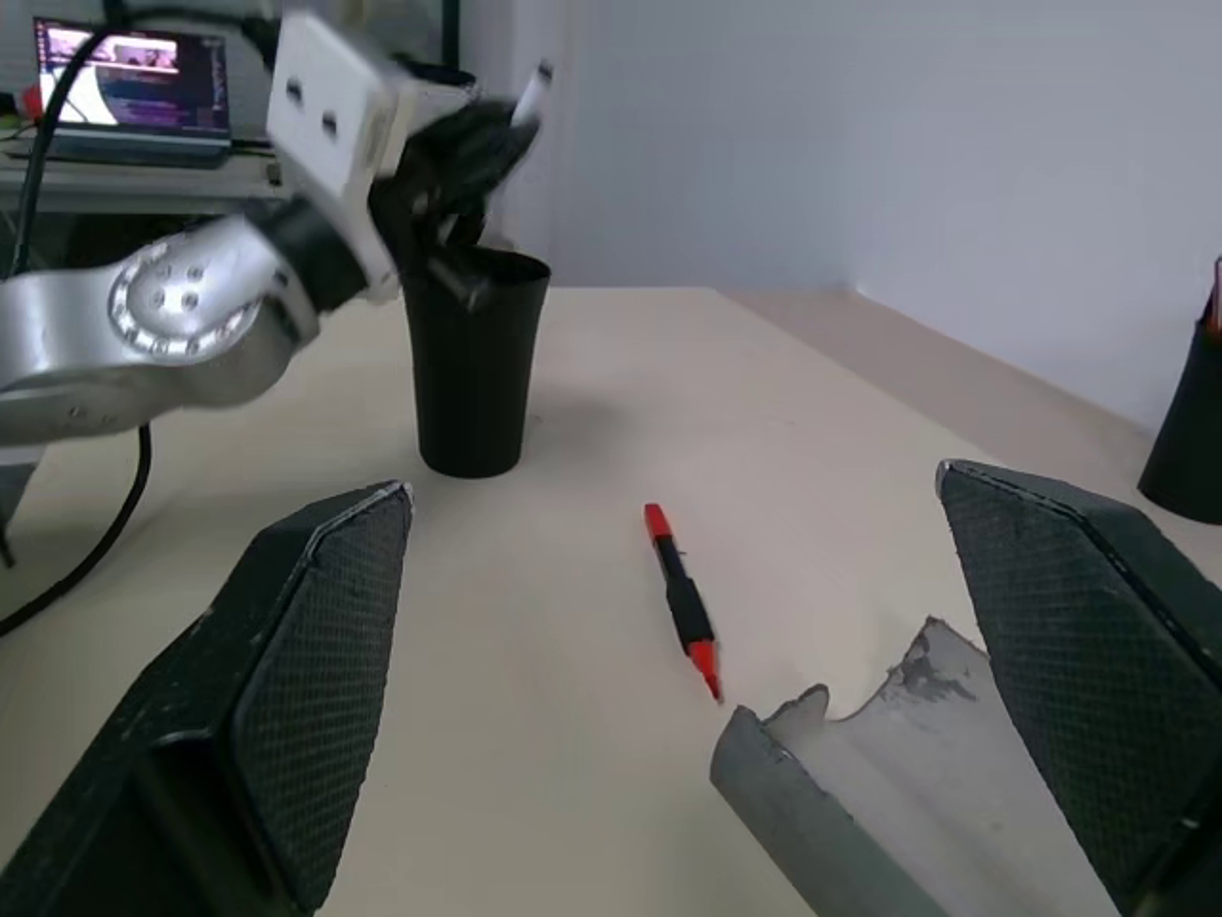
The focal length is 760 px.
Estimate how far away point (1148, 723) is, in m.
0.063
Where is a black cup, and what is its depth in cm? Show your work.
Pixel: (482, 425)
Opposite edges: (413, 352), (529, 372)
Size in pixels = sqrt((529 - 413)^2 + (372 - 352)^2) = 118 px
Physical size ≈ 6.3 cm
Distance = focal length * physical size / size in pixels = 760 * 6.3 / 118 = 40.6 cm
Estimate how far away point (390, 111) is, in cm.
26.0
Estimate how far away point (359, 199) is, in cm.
28.0
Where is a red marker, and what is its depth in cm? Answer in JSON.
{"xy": [684, 602], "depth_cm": 34.1}
